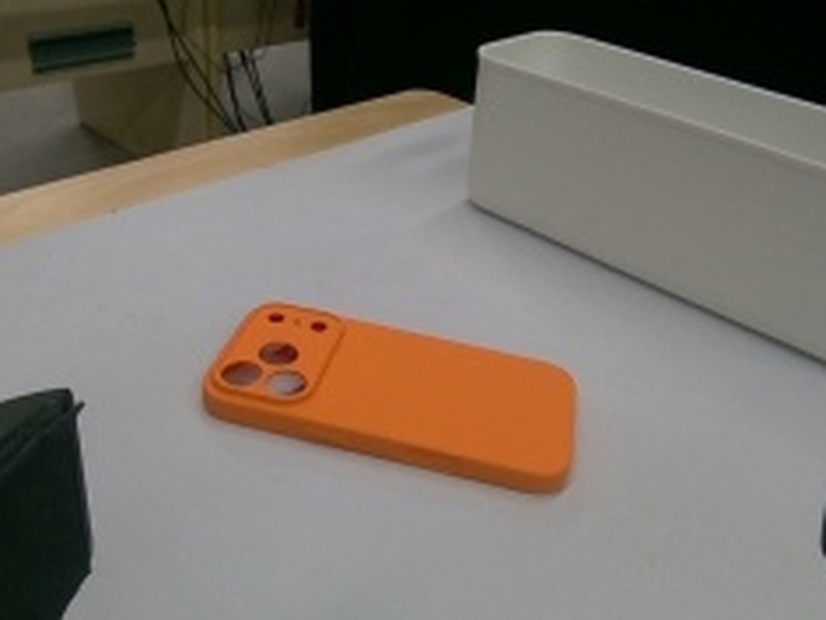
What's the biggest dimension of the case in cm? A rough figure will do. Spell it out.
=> fifteen centimetres
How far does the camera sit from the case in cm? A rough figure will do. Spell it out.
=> thirty-one centimetres
